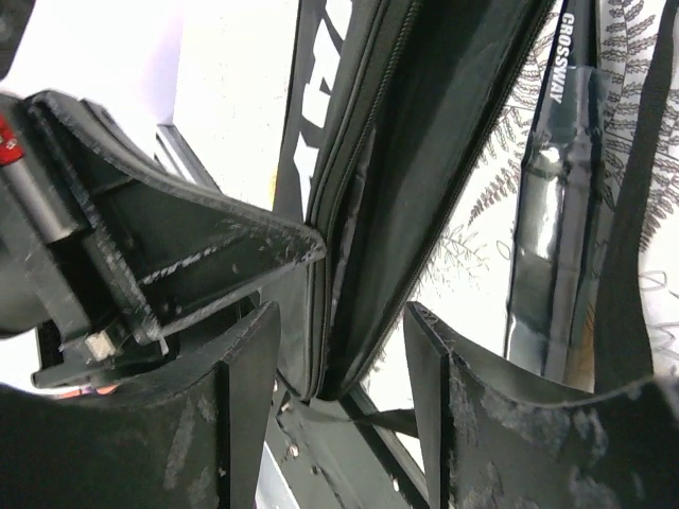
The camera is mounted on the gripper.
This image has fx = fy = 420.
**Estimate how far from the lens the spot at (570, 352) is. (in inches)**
6.0 in

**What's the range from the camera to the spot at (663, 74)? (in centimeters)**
12.7 cm

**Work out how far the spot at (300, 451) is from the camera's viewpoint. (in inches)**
12.5 in

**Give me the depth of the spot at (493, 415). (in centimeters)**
6.1 cm

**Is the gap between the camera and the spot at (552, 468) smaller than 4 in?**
Yes

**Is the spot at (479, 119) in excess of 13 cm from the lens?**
Yes

